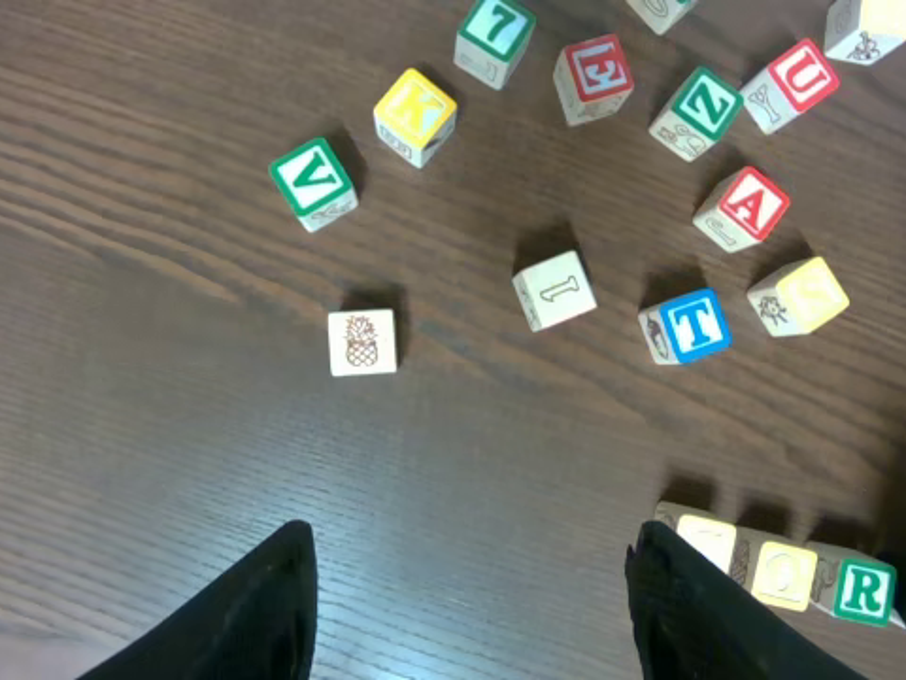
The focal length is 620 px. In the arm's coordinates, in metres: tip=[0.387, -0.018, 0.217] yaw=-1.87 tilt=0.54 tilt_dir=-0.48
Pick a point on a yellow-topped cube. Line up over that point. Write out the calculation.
Yellow-topped cube: at (416, 110)
Spot straight below the gripper: (420, 437)
Offset right in the picture ~ -0.005 m
Offset up in the picture ~ 0.159 m
Picture right, in the arm's axes = (cos(yaw), sin(yaw)) = (cos(-1.87), sin(-1.87)) = (-0.295, -0.956)
Picture up, in the arm's axes = (-sin(yaw), cos(yaw)) = (0.956, -0.295)
Move = offset right * picture right + offset up * picture up = -0.005 * (-0.295, -0.956) + 0.159 * (0.956, -0.295) = (0.153, -0.042) m
Target = tip + move = (0.387, -0.018) + (0.153, -0.042) = (0.540, -0.060) m
Length of the move = sqrt(0.153**2 + (-0.042)**2) = 0.159 m
Already lined up (within 0.02 m)? 0.159 >= 0.02, so no
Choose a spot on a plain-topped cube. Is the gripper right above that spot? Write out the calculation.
Plain-topped cube: at (550, 284)
Spot straight below the gripper: (420, 437)
Offset right in the picture ~ 0.061 m
Offset up in the picture ~ 0.075 m
Picture right, in the arm's axes = (cos(yaw), sin(yaw)) = (cos(-1.87), sin(-1.87)) = (-0.295, -0.956)
Picture up, in the arm's axes = (-sin(yaw), cos(yaw)) = (0.956, -0.295)
Move = offset right * picture right + offset up * picture up = 0.061 * (-0.295, -0.956) + 0.075 * (0.956, -0.295) = (0.054, -0.080) m
Target = tip + move = (0.387, -0.018) + (0.054, -0.080) = (0.441, -0.098) m
Length of the move = sqrt(0.054**2 + (-0.080)**2) = 0.097 m
Lined up (within 0.02 m)? 0.097 >= 0.02, so no
